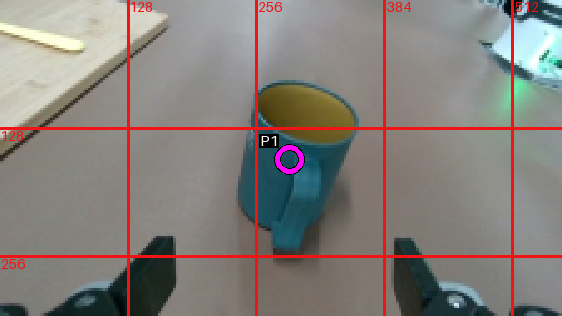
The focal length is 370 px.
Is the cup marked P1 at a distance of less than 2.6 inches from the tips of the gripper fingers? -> no
